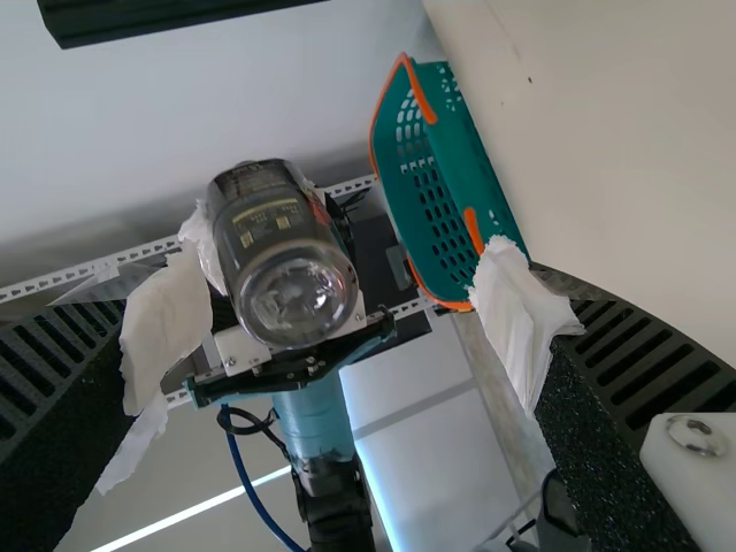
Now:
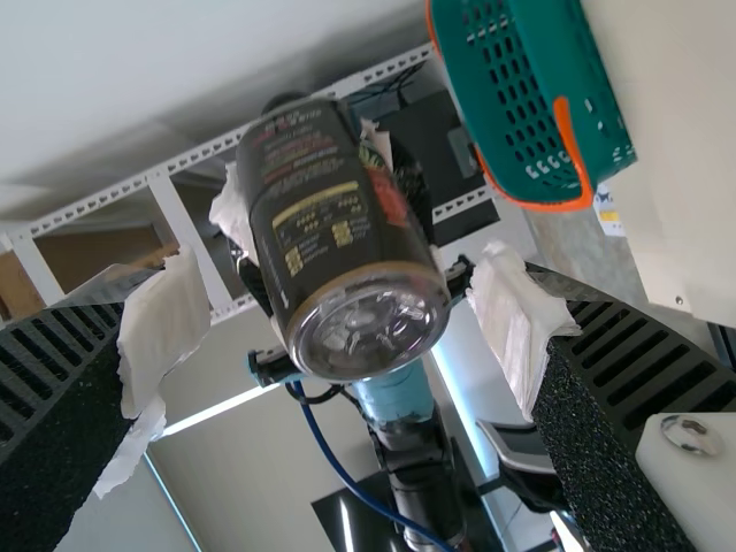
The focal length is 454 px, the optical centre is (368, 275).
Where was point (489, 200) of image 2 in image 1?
[421, 312]
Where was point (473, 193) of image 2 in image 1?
[407, 304]
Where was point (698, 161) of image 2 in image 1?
[573, 260]
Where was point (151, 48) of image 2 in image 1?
[127, 149]
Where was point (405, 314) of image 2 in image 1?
[324, 291]
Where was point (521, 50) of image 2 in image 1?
[442, 177]
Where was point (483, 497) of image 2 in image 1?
out of view
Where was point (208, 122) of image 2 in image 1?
[164, 223]
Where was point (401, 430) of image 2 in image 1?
[323, 469]
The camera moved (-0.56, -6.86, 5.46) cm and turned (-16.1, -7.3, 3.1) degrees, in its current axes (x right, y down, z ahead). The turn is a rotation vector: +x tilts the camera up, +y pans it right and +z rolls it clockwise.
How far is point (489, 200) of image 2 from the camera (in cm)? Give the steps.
In image 1: (421, 312)
Lens distortion: small
With the camera's turn undone = (421, 312) rotated by (16.1, 7.3, -3.1) degrees = (481, 178)
Parallax in y = 178 - 200 = -22 px
Pixels from centre = 178 - 275 = -97 px
Depth = (focal length * move down - pixels from centre * move ahead) / parallax = (454 * (-6.86) - (-97) * 5.46) / (-22) = (-3114.44 - (-529.62)) / (-22) = -2584.82 / (-22) = 117.5 cm
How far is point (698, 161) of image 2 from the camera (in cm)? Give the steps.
In image 1: (573, 260)
Lens distortion: small
With the camera's turn undone = (573, 260) rotated by (16.1, 7.3, -3.1) degrees = (657, 107)
Parallax in y = 107 - 161 = -54 px
Pixels from centre = 107 - 275 = -168 px
Depth = (focal length * move down - pixels from centre * move ahead) / parallax = (454 * (-6.86) - (-168) * 5.46) / (-54) = (-3114.44 - (-917.28)) / (-54) = -2197.16 / (-54) = 40.7 cm
